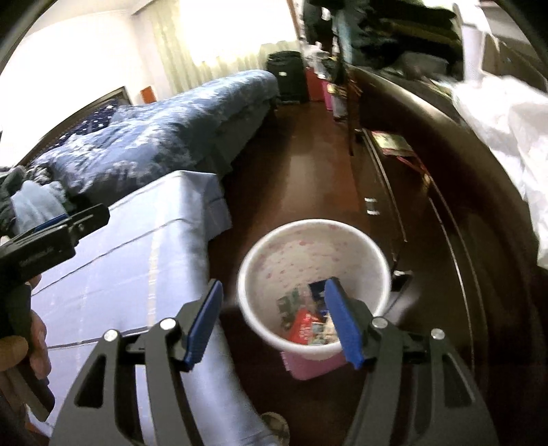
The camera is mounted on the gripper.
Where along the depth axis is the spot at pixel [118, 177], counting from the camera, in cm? About 51.4 cm.
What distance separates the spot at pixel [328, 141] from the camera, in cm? About 148.6 cm.
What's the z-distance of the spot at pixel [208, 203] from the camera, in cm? About 54.8 cm.
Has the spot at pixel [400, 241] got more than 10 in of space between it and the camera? Yep.
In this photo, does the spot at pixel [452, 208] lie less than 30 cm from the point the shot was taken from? Yep.
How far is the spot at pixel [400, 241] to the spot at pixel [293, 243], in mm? About 227 mm.
